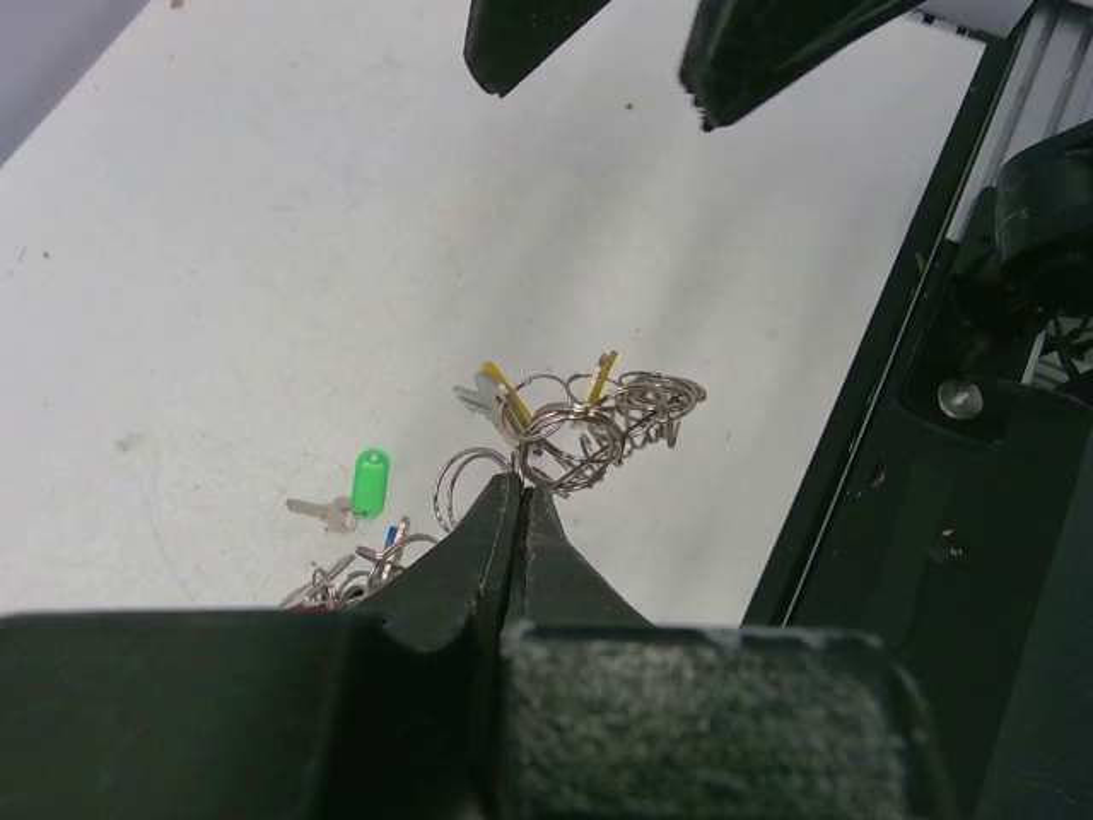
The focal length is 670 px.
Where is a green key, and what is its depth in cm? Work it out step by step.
Location: (373, 465)
Edge pixels: (365, 518), (374, 450)
Apparent span = √((374 − 365)² + (518 − 450)²) = 69 px
True span ≈ 4.8 cm
Depth = focal length × true span / apparent span = 670 × 4.8 / 69 = 46.6 cm
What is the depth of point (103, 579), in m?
0.455
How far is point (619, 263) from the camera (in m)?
0.511
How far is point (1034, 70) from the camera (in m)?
0.555
